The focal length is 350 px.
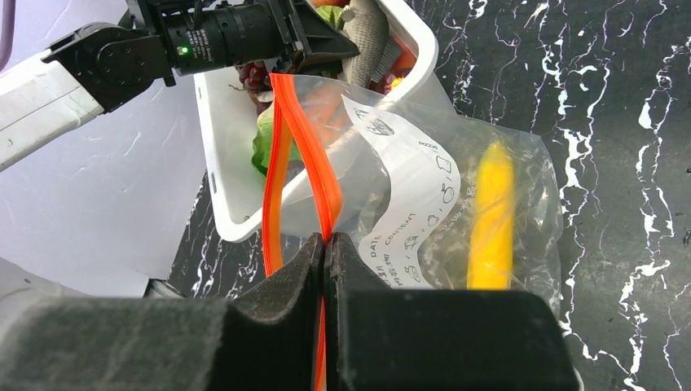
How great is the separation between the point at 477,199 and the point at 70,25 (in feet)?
2.448

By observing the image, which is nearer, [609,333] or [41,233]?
[609,333]

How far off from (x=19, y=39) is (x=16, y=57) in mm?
30

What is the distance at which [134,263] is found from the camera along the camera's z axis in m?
0.750

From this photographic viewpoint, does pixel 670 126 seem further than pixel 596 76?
No

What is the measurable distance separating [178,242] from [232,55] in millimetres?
555

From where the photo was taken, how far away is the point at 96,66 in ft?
0.963

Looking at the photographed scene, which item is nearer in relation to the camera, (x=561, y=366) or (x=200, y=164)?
(x=561, y=366)

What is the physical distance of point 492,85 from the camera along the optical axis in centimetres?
42.4

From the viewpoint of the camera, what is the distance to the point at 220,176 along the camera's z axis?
463 mm

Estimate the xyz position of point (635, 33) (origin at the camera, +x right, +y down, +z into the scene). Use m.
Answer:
(0.287, -0.164, 0.346)

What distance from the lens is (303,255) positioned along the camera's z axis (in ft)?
0.366

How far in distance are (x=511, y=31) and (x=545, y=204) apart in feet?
0.760

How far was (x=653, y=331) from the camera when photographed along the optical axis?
0.896 ft

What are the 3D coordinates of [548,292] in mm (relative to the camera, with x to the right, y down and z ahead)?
(185, 85, 320)

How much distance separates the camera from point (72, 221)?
0.658 m

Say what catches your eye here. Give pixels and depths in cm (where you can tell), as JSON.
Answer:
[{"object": "yellow toy banana", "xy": [494, 216], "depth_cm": 32.0}, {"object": "clear crinkly zip-top bag", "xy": [407, 180]}, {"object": "thin red zipper strip", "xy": [305, 155]}]

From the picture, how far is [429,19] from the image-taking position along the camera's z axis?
52.2 cm
